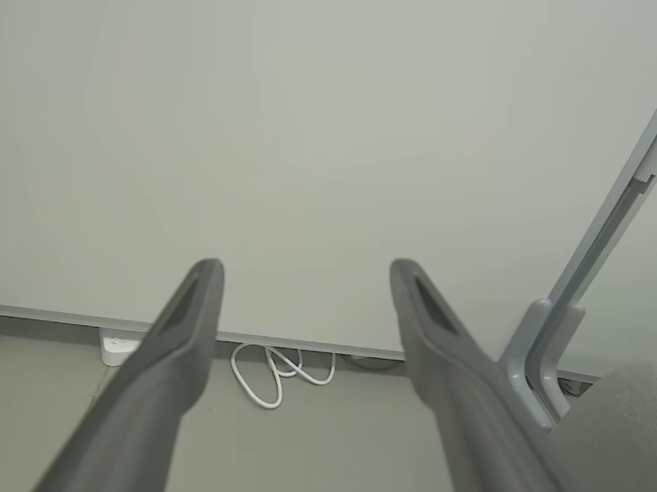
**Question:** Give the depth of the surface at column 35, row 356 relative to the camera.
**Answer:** Roughly 28.1 in.

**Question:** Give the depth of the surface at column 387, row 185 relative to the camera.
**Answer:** Roughly 26.5 in.

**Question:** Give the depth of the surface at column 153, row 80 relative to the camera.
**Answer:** Roughly 22.0 in.

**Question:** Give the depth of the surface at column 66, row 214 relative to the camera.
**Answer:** Roughly 24.8 in.

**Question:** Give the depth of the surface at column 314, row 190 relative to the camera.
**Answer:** Roughly 26.0 in.

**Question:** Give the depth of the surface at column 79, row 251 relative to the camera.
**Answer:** Roughly 25.9 in.

